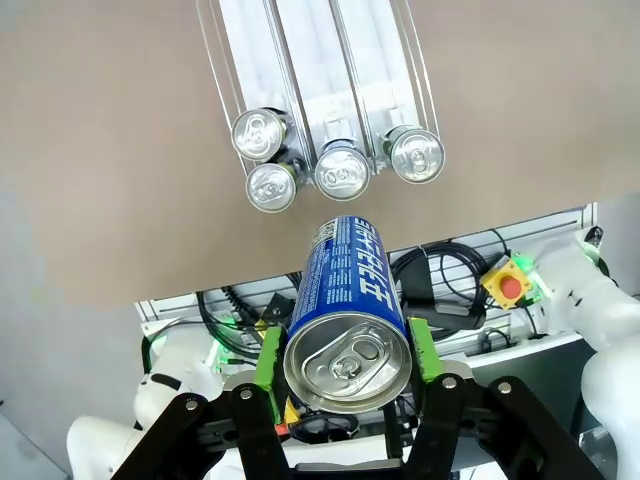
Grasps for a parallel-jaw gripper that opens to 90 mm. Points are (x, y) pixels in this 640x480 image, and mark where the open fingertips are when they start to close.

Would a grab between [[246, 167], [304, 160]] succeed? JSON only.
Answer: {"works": true}

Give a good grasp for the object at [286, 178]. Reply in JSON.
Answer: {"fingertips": [[242, 163], [299, 150]]}

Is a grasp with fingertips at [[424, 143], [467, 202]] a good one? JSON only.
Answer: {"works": false, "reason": "finger_hits_object"}

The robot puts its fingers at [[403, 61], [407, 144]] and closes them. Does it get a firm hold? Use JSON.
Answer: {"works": false, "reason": "finger_hits_object"}

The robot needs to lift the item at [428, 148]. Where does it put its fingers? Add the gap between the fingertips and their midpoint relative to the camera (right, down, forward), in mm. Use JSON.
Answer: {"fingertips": [[390, 180], [433, 123]], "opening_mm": 74, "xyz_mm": [94, -94, 352]}

